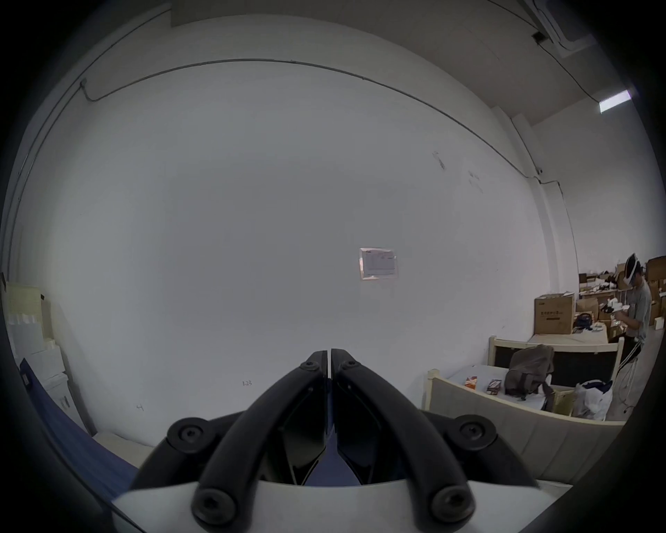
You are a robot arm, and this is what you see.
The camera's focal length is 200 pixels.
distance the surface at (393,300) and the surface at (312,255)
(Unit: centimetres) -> Approx. 46.4 centimetres.
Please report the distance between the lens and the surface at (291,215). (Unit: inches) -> Approx. 33.7 inches.
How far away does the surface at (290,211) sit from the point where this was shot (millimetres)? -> Approx. 857 millimetres.
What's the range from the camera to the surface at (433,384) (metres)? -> Approx. 0.861 metres.
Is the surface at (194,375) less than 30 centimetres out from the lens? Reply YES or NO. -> NO.
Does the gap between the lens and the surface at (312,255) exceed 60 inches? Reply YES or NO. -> NO.
